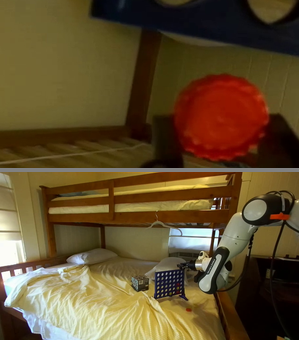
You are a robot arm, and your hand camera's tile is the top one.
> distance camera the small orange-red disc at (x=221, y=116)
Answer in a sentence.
The depth is 157 millimeters.
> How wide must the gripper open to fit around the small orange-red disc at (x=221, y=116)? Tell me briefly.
31 millimeters wide.
